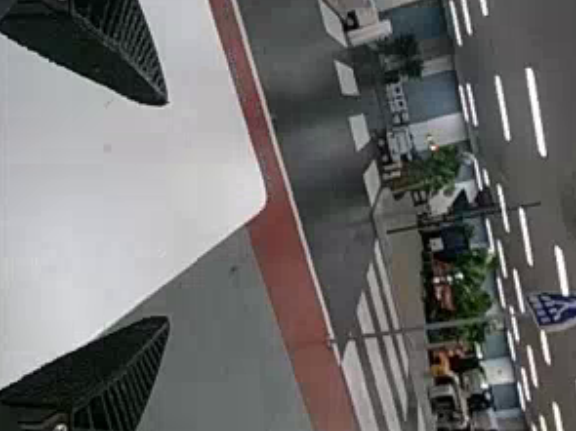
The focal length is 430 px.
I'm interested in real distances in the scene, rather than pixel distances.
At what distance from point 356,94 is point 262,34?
471.4 cm

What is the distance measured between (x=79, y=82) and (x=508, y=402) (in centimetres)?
1316.8

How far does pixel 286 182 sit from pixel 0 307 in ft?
9.862

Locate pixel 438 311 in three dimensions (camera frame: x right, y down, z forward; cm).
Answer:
(382.4, 243.4, 1043.9)

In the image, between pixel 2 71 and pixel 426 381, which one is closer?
pixel 2 71

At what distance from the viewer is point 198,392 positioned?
1756 mm

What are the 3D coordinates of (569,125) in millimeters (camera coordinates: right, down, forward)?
(3283, -1052, 4578)

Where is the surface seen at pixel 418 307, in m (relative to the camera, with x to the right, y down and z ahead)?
(2.921, 2.046, 9.207)

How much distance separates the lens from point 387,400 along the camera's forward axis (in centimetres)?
486.7

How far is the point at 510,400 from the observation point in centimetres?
1080.4

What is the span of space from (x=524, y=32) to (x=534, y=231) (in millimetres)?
3676

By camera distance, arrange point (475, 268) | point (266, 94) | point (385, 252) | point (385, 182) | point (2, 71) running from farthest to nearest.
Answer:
point (475, 268) → point (385, 182) → point (385, 252) → point (266, 94) → point (2, 71)

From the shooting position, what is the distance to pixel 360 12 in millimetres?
8497

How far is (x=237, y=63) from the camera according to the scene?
113.37 inches

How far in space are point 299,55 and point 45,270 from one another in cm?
459.0

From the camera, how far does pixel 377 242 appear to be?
6.561m

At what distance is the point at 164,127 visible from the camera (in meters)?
0.485

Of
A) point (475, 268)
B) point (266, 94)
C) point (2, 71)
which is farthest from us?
point (475, 268)

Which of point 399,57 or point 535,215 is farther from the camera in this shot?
point 399,57

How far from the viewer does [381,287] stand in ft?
19.796

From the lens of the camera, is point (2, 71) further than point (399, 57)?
No

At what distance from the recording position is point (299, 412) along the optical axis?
2.623 meters

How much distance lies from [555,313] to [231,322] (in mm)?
2151
